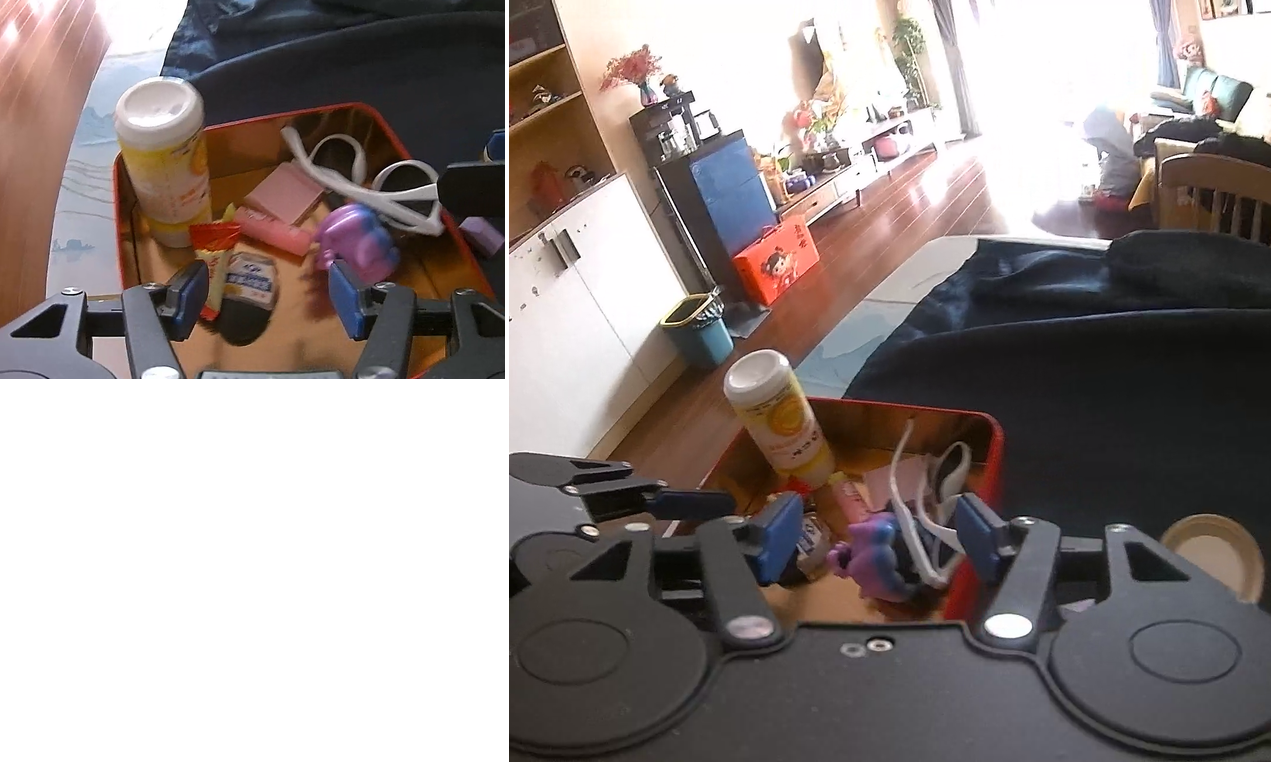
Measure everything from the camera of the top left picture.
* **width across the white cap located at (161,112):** 1.7 in
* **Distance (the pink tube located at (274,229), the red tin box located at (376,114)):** 4.3 in
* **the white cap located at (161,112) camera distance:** 6.6 in
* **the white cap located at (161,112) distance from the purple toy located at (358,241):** 4.8 in
